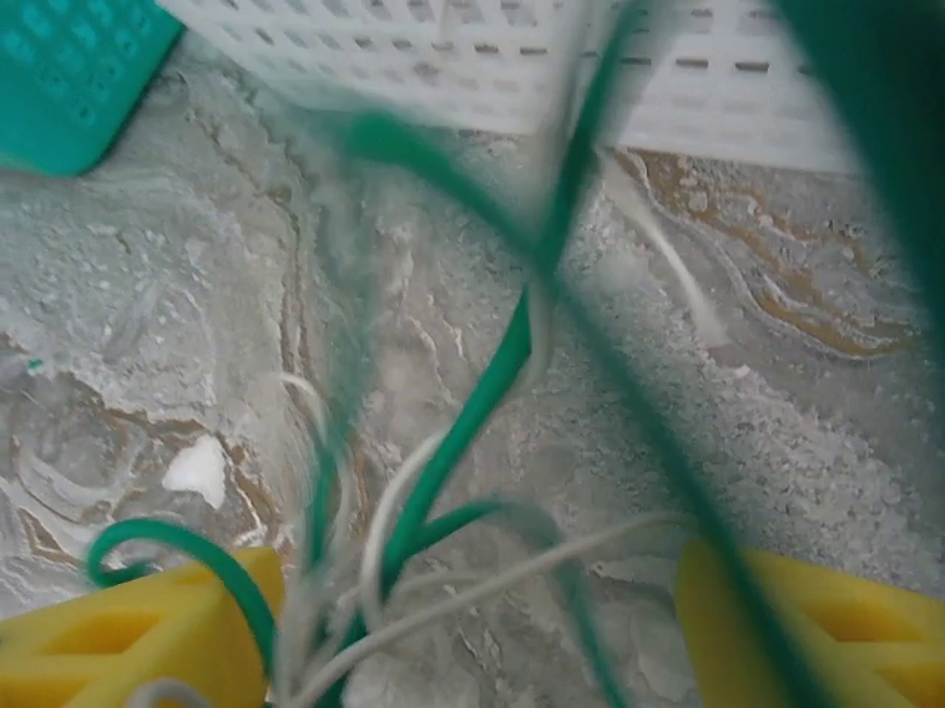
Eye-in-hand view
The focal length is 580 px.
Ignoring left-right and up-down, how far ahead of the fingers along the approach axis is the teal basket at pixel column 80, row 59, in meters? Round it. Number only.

0.15

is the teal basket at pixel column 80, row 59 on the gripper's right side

no

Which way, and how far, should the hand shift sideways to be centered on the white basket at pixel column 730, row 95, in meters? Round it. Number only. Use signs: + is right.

0.05

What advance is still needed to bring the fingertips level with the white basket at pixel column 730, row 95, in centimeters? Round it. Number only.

6

